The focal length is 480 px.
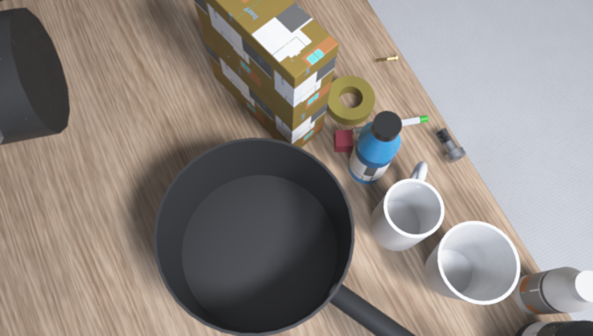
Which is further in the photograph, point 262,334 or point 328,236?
point 328,236

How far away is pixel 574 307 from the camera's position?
491 mm

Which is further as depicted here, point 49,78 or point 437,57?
point 437,57

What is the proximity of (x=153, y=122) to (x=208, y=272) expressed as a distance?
0.21 meters

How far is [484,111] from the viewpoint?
1417mm

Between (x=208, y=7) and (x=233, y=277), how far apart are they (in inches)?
12.01

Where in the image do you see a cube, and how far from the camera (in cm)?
(343,141), 61.5 cm

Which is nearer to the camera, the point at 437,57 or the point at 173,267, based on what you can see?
the point at 173,267

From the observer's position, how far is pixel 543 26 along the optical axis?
4.979 feet

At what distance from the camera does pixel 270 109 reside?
1.839 feet

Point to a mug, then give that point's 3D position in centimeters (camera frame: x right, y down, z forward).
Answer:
(408, 212), at (14.0, 5.6, 60.6)

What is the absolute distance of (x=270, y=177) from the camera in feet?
2.02

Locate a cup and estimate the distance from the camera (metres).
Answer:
(473, 264), 0.578 metres

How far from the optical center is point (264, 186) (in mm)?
612

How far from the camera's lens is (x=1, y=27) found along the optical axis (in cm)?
28.8

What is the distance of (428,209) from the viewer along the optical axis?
56.4cm

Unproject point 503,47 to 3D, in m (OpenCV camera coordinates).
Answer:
(0.637, -0.372, 1.490)

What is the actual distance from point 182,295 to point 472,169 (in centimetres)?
39.4

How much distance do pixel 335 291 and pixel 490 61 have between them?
123.3 centimetres

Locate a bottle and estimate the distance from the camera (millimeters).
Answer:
(375, 148), 518 millimeters

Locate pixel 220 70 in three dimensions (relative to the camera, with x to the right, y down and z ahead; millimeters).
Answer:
(-97, -124, 616)
